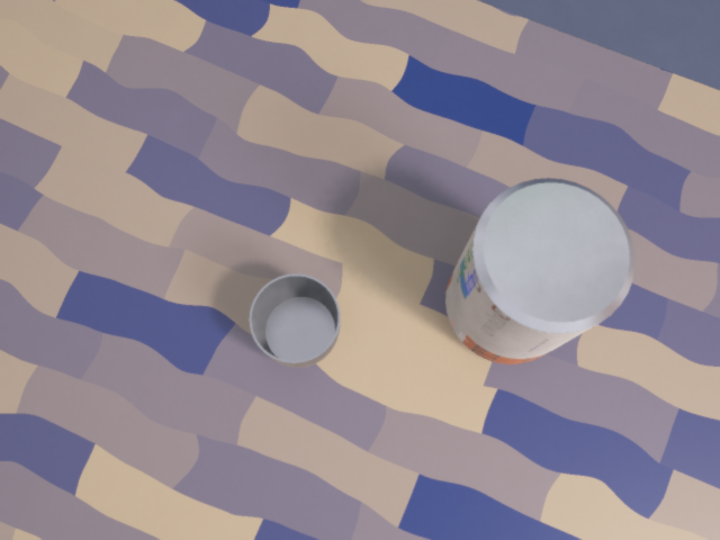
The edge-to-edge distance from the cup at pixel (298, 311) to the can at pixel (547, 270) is 6.3 centimetres.
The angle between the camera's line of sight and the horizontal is 75 degrees.
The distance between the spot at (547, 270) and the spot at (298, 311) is 16.1 centimetres.
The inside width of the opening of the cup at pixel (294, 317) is 4.7 centimetres.
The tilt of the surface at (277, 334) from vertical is 90 degrees.
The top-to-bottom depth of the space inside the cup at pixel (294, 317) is 3.8 centimetres.
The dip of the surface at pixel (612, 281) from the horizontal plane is 0 degrees.
